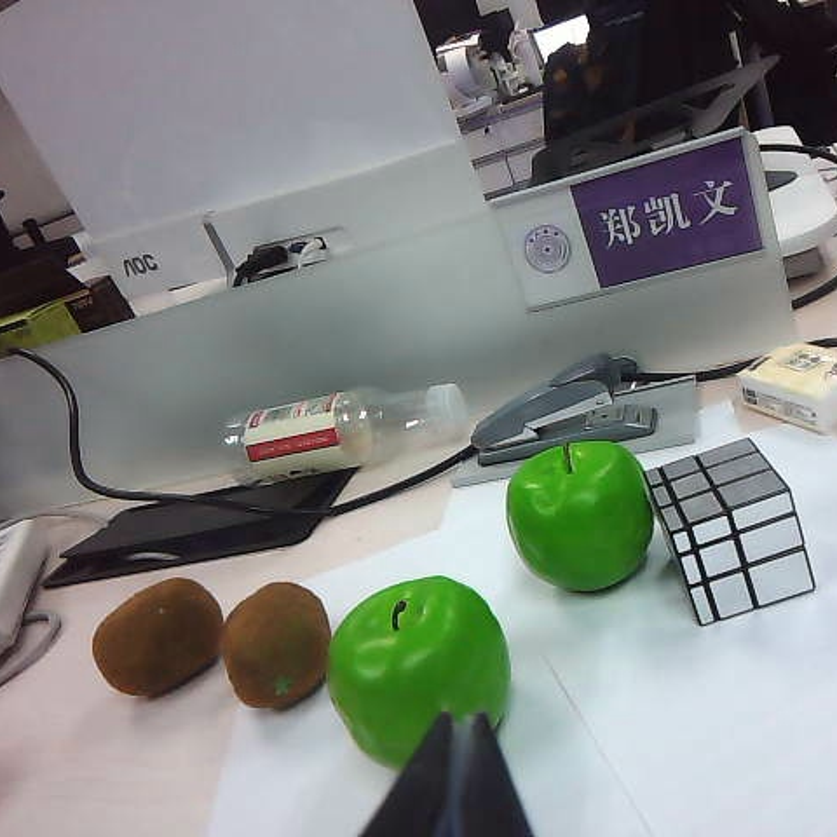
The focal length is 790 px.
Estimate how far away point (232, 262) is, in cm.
85.6
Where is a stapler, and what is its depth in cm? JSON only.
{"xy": [572, 408], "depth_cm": 56.3}
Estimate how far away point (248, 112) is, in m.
0.756
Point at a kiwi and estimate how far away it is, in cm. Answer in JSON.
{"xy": [159, 640], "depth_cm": 46.2}
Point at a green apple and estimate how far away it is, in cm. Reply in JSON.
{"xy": [417, 653], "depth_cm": 32.7}
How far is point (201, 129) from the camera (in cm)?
78.9
